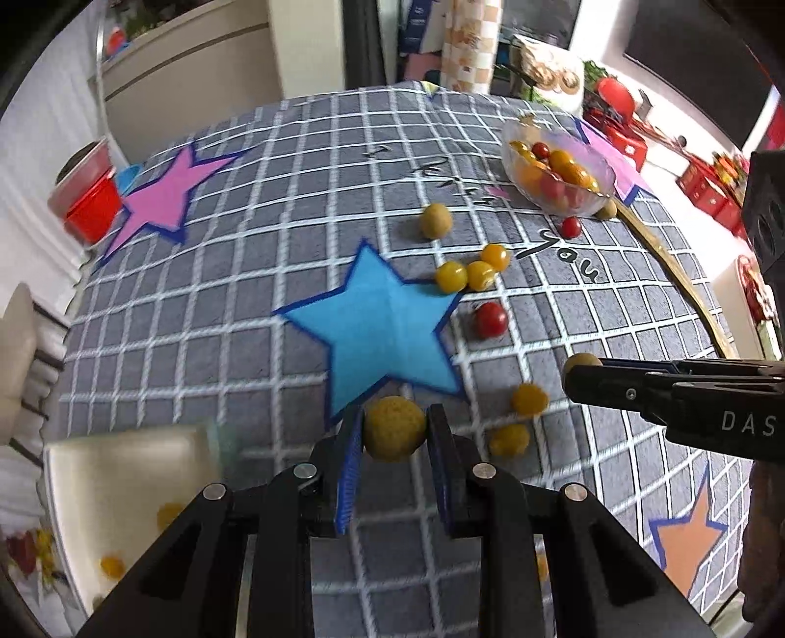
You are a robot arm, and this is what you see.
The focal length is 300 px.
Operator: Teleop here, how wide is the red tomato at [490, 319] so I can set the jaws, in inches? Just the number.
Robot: 0.9
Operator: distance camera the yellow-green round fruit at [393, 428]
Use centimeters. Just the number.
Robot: 10.8
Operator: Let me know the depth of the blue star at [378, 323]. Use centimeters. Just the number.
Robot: 19.4
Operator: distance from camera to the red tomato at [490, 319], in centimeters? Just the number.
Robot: 17.9
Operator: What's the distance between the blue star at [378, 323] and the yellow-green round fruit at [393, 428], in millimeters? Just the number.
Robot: 96
